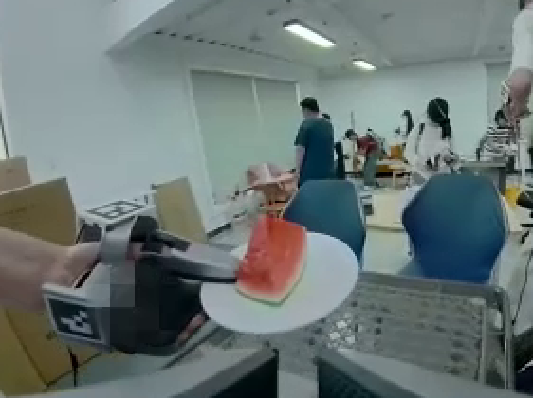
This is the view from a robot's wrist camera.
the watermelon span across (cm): 5.6
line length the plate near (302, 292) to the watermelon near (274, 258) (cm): 3.9
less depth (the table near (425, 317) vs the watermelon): watermelon
